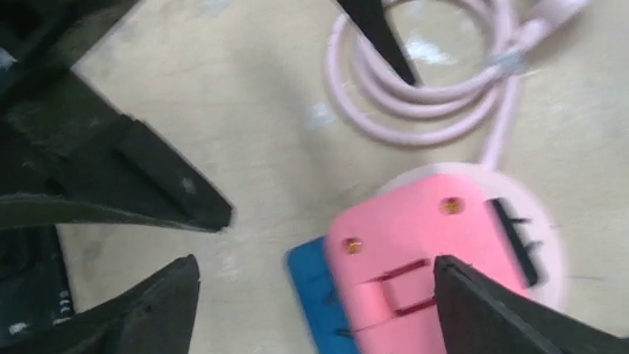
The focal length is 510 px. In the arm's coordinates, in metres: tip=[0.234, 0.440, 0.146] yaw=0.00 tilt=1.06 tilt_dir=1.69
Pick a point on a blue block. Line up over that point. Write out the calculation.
Blue block: pixel (308, 268)
Going straight down, the gripper lands at: (331, 271)
Error right in the image ≈ -0.012 m
Error up in the image ≈ 0.001 m
Image right, in the arm's axes = (cos(yaw), sin(yaw)) = (cos(0.00), sin(0.00)) = (1.000, 0.000)
Image up, in the arm's axes = (-sin(yaw), cos(yaw)) = (0.000, 1.000)
Move = error right * image right + error up * image up = -0.012 * (1.000, 0.000) + 0.001 * (0.000, 1.000) = (-0.012, 0.001) m
Goal = tip + move = (0.234, 0.440) + (-0.012, 0.001) = (0.222, 0.441) m
Distance to move = sqrt((-0.012)^2 + 0.001^2) = 0.012 m
Already lined up (within 0.02 m)? 0.012 < 0.02, so yes
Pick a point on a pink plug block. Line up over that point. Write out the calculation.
Pink plug block: pixel (424, 221)
Going straight down, the gripper lands at: (331, 271)
Error right in the image ≈ 0.031 m
Error up in the image ≈ 0.015 m
Image right, in the arm's axes = (cos(yaw), sin(yaw)) = (cos(0.00), sin(0.00)) = (1.000, 0.000)
Image up, in the arm's axes = (-sin(yaw), cos(yaw)) = (0.000, 1.000)
Move = error right * image right + error up * image up = 0.031 * (1.000, 0.000) + 0.015 * (0.000, 1.000) = (0.031, 0.015) m
Goal = tip + move = (0.234, 0.440) + (0.031, 0.015) = (0.265, 0.455) m
Distance to move = sqrt(0.031^2 + 0.015^2) = 0.034 m
Already lined up (within 0.02 m)? 0.034 >= 0.02, so no
